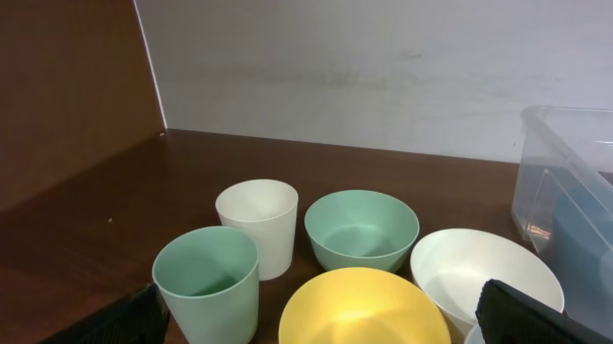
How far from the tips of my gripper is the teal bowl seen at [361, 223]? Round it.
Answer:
32 centimeters.
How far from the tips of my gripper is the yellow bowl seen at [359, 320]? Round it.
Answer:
21 centimeters.
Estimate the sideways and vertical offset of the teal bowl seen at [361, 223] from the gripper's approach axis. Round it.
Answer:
4 centimeters right, 15 centimeters down.
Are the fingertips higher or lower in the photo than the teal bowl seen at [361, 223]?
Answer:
Lower.
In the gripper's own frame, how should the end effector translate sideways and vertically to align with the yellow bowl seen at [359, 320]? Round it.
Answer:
3 centimeters right, 16 centimeters down.
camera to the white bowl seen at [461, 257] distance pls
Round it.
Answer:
34 centimeters.
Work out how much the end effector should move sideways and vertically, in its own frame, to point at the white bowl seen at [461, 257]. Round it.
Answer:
14 centimeters right, 15 centimeters down.
